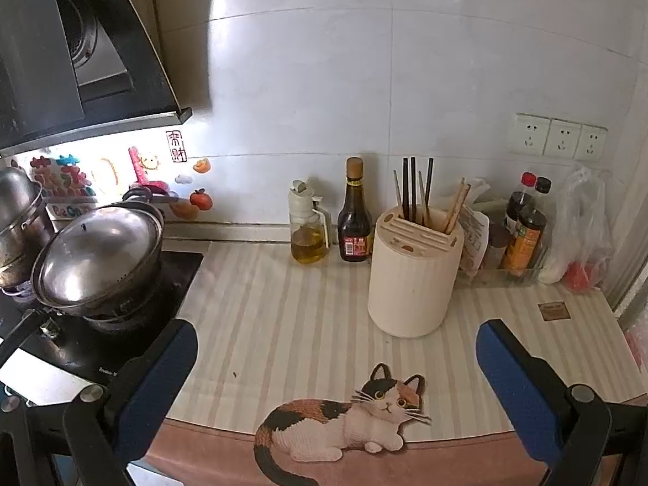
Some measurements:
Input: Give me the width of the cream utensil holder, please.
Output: 138 mm.
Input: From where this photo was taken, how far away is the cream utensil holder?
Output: 473 mm.
